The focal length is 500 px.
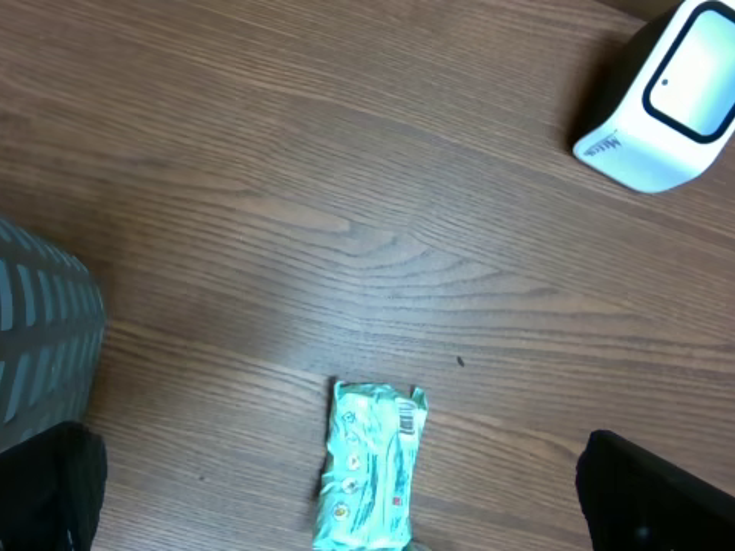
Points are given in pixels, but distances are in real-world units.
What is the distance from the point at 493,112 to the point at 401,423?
267 mm

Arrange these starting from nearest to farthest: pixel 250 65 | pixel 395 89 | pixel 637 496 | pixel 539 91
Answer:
pixel 637 496 < pixel 250 65 < pixel 395 89 < pixel 539 91

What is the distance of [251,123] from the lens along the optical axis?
38.3cm

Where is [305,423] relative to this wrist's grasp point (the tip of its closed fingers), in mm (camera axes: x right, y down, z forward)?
(-42, 81, 289)

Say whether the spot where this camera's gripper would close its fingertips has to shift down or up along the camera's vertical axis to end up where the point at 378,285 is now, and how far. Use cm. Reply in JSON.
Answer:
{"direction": "up", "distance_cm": 2.6}

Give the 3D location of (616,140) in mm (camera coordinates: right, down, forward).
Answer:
(190, -104, 392)

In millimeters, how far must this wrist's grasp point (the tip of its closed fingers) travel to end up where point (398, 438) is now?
293

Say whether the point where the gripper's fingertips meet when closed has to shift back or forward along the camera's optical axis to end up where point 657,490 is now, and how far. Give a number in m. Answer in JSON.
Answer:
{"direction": "back", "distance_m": 0.018}

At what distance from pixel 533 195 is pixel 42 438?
415 mm

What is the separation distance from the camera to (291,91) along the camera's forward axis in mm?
391

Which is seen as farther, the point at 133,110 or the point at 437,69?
the point at 437,69

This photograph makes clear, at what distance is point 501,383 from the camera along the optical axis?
420 mm

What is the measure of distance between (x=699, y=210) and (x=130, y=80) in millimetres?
499

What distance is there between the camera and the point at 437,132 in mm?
416

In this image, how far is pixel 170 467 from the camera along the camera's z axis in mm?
361

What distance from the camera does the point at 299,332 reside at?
0.385 m

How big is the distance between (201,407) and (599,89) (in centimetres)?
43.0

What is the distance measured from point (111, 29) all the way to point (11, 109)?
94 millimetres

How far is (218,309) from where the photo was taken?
373mm

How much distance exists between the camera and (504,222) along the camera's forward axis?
426 millimetres

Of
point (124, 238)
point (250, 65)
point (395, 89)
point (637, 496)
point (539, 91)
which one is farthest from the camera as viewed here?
point (539, 91)

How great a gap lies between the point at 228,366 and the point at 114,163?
6.92 inches

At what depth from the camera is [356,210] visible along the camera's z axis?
39.8cm

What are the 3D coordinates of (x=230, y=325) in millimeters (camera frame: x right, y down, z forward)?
(-105, 38, 374)

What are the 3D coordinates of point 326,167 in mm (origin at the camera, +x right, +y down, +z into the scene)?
(-33, -86, 395)

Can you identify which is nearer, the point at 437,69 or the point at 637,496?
the point at 637,496
